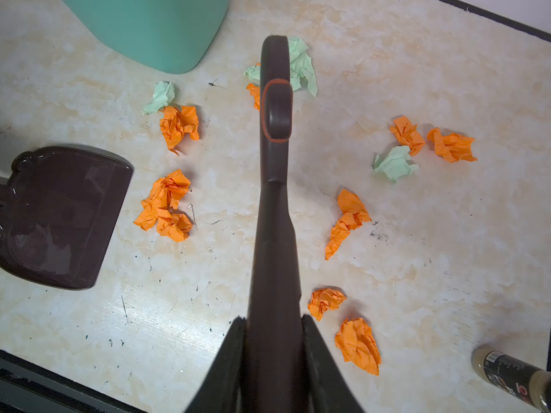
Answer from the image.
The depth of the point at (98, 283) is 30.3 centimetres.
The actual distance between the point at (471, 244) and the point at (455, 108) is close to 20.0 centimetres.
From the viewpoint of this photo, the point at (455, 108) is 36.9 centimetres away.
